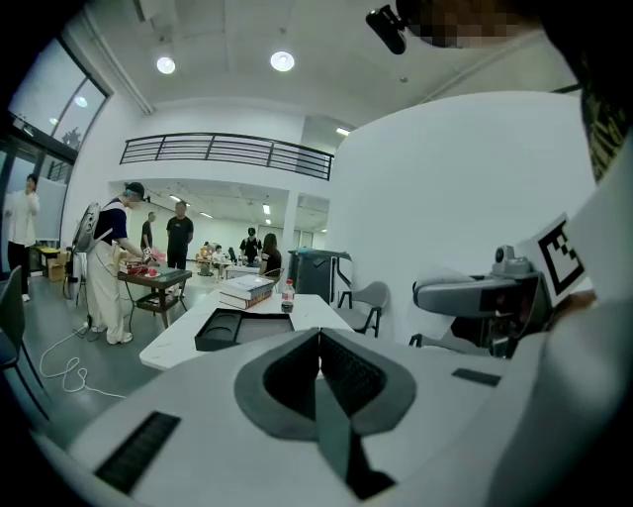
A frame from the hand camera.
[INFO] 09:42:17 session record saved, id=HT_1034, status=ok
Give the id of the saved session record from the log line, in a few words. HT_1034
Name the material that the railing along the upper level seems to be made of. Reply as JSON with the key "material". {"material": "metal"}
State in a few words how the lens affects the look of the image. Wide fisheye distortion with dark corners
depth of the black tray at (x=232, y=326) 45 cm
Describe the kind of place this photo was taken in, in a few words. A large indoor hall with a balcony
